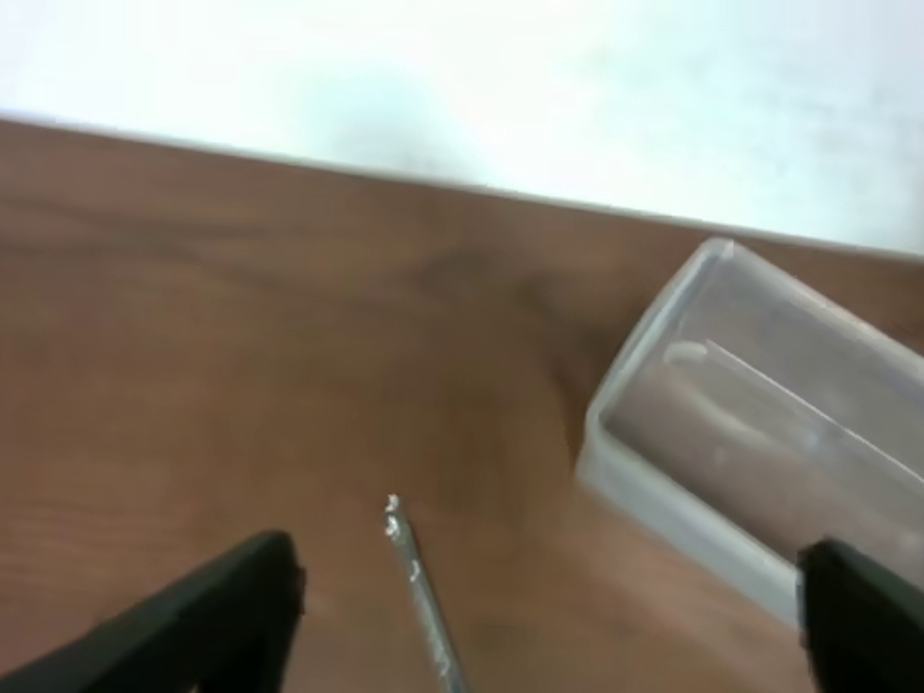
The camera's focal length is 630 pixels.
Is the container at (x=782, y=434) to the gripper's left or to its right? It's right for the container at (x=782, y=434).
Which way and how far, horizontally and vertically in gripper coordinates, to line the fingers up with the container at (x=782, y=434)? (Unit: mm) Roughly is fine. Move the gripper 177 mm to the right and 201 mm down.
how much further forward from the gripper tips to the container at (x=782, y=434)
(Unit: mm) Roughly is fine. Roughly 335 mm ahead of the tips.
